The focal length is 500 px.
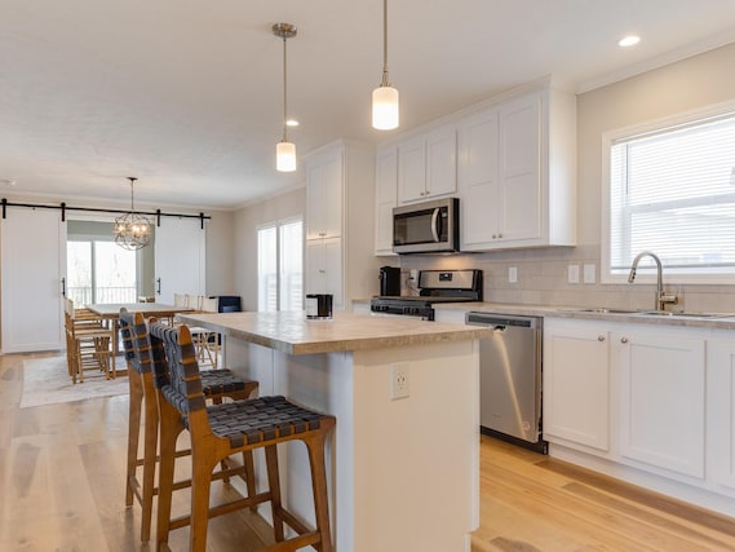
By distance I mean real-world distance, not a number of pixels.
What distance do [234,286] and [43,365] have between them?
3.24 m

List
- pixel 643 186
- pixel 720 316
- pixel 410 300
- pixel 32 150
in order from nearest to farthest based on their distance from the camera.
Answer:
pixel 720 316
pixel 643 186
pixel 410 300
pixel 32 150

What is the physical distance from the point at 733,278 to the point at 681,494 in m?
1.14

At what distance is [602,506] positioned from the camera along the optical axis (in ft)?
7.87

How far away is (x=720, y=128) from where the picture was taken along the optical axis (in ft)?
8.94

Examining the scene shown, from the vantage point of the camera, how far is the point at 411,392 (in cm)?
172

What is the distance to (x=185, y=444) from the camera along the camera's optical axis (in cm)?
324

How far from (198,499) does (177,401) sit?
0.33m

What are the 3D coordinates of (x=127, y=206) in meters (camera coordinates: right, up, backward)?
(-3.81, 1.11, -7.81)

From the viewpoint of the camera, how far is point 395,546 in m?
1.69

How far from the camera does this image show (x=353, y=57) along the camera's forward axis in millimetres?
2860

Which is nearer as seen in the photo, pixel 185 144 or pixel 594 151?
pixel 594 151

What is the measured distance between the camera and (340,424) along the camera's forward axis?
164 cm

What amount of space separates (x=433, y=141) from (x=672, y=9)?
1.92 metres

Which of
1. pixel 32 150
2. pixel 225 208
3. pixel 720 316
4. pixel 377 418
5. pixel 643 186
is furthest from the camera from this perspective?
pixel 225 208

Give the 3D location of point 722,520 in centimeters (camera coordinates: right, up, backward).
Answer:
(159, -110, -227)

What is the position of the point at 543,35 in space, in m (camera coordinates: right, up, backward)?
(0.92, 1.26, -2.63)

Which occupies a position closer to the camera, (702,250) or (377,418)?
(377,418)

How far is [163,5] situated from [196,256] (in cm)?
642

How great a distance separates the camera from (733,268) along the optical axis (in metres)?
2.68

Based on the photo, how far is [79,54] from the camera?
276 centimetres

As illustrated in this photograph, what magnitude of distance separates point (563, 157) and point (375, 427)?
2446mm

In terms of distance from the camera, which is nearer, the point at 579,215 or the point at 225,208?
the point at 579,215
